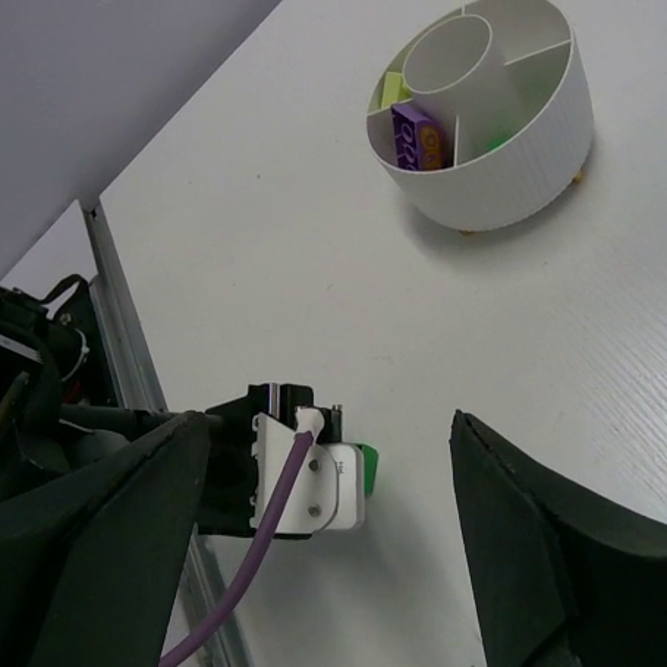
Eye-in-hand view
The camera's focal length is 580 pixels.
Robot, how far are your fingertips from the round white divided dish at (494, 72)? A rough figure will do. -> 302 mm
